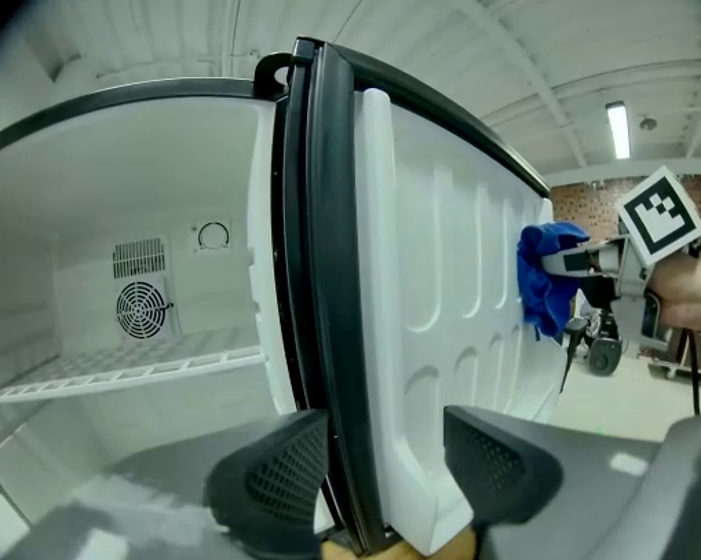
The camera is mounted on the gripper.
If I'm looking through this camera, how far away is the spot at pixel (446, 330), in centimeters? 15.8 centimeters
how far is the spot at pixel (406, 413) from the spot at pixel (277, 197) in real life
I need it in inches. 7.2 inches
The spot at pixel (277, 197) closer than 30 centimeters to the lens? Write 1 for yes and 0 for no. 1
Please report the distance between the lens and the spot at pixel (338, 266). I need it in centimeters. 10.1 centimeters
